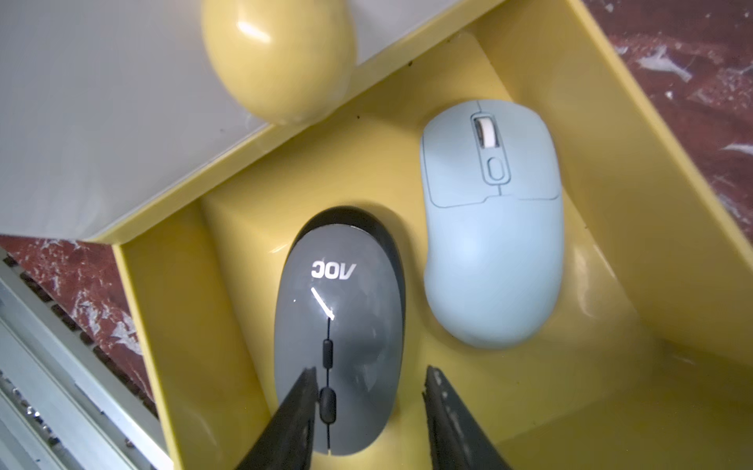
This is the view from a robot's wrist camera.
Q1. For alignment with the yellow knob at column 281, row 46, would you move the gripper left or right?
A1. Left.

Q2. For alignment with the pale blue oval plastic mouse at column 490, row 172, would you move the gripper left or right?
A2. Right.

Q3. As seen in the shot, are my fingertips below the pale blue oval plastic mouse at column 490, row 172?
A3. Yes.

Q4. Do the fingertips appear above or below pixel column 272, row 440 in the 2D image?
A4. Above.

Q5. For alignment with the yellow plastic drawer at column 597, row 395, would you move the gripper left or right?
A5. Right.

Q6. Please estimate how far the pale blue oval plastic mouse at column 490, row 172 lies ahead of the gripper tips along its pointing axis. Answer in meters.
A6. 0.047 meters.

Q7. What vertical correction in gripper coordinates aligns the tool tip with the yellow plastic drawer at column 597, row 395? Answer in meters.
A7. 0.034 meters down.

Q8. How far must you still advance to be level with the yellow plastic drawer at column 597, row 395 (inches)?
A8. 0.7 inches.

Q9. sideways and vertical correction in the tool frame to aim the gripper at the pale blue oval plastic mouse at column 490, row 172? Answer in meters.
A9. 0.049 meters right, 0.059 meters up.

